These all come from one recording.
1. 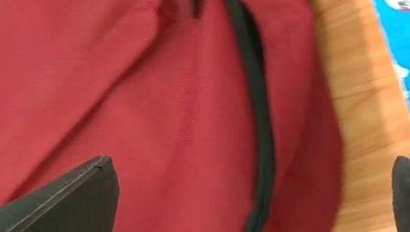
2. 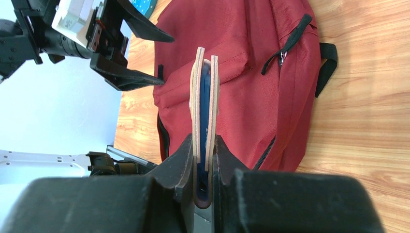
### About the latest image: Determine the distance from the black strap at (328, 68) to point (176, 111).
About 0.256m

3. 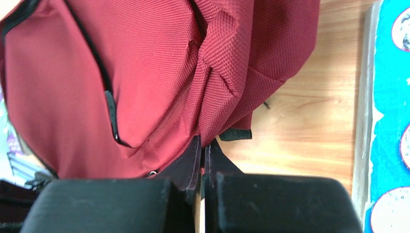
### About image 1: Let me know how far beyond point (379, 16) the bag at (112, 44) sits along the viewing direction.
About 0.045m

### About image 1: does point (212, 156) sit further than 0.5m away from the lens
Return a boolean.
False

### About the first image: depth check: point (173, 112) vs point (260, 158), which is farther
Point (173, 112)

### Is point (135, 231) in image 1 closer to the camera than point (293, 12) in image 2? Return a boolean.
False

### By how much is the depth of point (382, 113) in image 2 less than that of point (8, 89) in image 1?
0.153m

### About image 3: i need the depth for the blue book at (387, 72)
About 0.137m

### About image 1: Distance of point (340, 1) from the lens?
About 0.329m

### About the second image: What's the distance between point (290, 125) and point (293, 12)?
About 0.139m

